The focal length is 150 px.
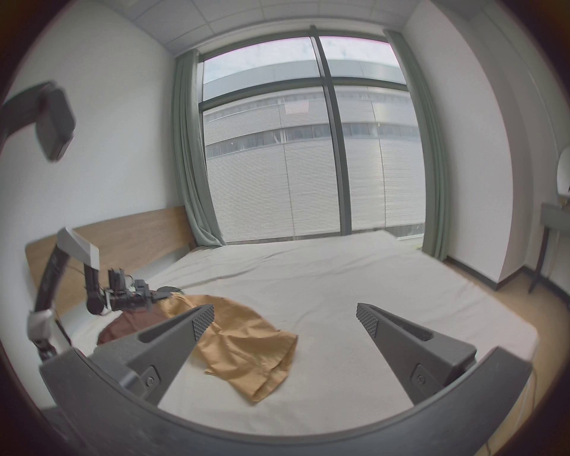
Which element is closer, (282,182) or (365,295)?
(365,295)

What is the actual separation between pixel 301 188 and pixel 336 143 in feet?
1.804

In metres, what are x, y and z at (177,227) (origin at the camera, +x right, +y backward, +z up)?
(-1.062, -1.330, 0.003)

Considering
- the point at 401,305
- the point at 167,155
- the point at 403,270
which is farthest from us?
the point at 167,155

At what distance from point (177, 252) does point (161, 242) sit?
24.6cm

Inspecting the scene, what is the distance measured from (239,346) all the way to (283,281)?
1.435 feet

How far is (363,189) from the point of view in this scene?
4.453 feet

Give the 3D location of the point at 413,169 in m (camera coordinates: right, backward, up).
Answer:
(1.335, -1.238, 0.601)

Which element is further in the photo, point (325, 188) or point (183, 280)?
point (325, 188)

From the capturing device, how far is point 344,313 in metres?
0.483

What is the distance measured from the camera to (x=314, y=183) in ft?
4.873

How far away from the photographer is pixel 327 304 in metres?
0.550

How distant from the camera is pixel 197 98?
125.1cm

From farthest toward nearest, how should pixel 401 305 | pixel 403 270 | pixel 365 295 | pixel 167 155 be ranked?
pixel 167 155
pixel 403 270
pixel 365 295
pixel 401 305

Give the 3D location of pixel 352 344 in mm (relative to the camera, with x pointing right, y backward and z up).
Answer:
(194, -352, -333)

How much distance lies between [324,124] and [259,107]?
2.347 ft

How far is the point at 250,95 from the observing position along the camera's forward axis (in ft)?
4.380

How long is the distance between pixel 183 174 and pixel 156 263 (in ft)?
2.953

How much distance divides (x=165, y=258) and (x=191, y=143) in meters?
1.146

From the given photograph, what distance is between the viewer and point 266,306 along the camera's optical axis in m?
0.591

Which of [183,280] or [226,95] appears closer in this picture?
[183,280]

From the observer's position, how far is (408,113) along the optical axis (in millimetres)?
1126

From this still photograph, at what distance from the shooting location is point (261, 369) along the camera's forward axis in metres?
0.307
